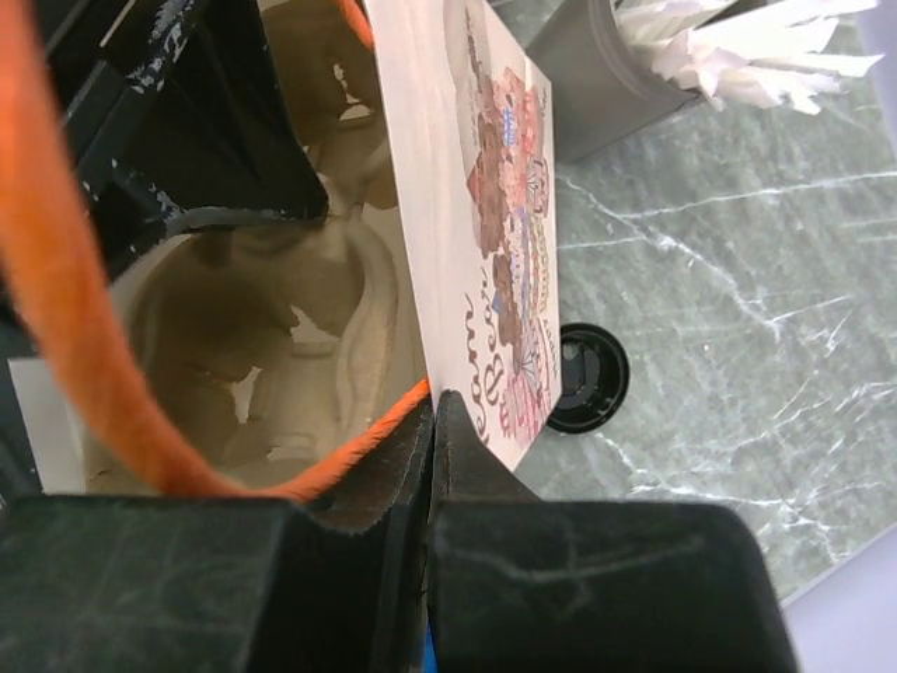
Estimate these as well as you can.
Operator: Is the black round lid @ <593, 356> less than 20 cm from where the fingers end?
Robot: no
